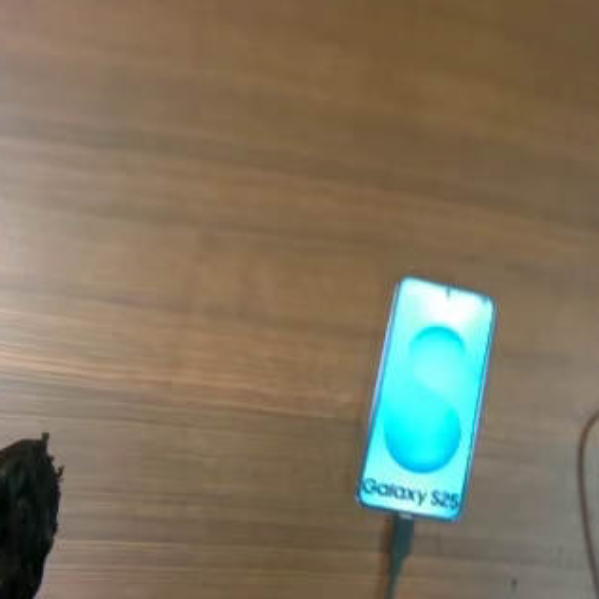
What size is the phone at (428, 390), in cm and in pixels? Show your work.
Physical size ≈ 14.6 cm
Edge pixels: (408, 512), (447, 286)
Apparent size = sqrt((447 - 408)^2 + (512 - 286)^2) = 229 px
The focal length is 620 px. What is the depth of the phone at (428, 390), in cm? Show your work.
Depth = focal length * physical size / apparent size = 620 * 14.6 / 229 = 39.5 cm
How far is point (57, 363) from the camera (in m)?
0.36
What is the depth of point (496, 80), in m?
0.46
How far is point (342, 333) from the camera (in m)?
0.40
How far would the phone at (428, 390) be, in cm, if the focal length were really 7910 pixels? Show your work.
Depth = focal length * physical size / apparent size = 7910 * 14.6 / 229 = 504.3 cm
